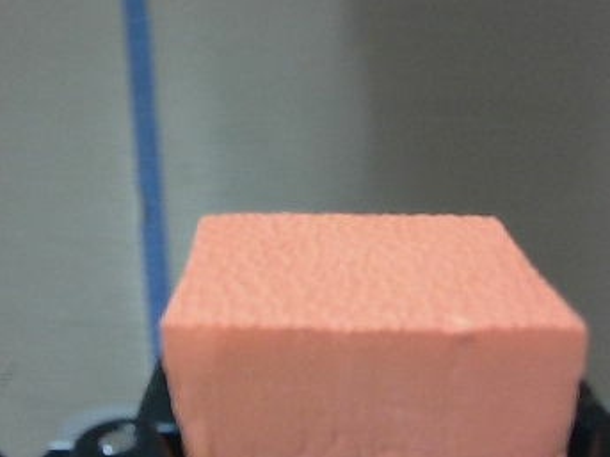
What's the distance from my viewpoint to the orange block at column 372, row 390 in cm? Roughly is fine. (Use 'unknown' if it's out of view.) 12
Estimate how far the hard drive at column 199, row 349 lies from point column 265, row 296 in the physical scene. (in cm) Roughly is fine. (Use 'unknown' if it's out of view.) unknown
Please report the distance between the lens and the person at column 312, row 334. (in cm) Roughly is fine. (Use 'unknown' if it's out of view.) unknown
